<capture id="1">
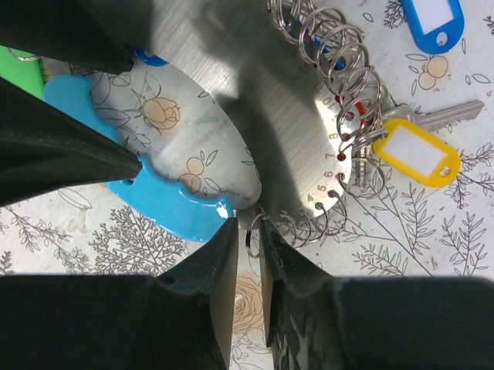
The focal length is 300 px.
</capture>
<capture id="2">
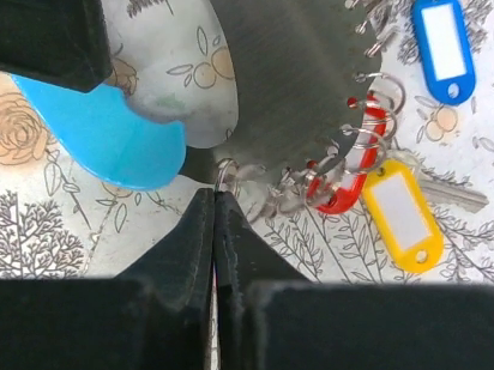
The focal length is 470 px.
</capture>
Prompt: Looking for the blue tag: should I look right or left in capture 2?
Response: Right

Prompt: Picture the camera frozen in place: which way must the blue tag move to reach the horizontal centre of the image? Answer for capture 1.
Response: Left

